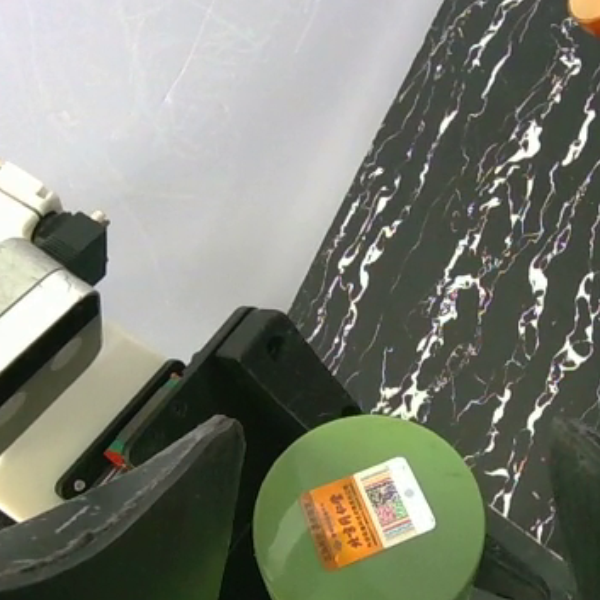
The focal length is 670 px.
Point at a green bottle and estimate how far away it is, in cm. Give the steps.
Location: (371, 515)
Endpoints: (254, 509), (470, 592)
Apparent span = √((470 - 254)² + (592 - 509)²) = 231 px
Actual span ≈ 4.9 cm
Distance from the camera = focal length × actual span / apparent span = 670 × 4.9 / 231 = 14.2 cm
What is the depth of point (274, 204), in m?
0.775
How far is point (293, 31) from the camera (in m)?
0.720
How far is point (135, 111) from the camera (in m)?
0.659
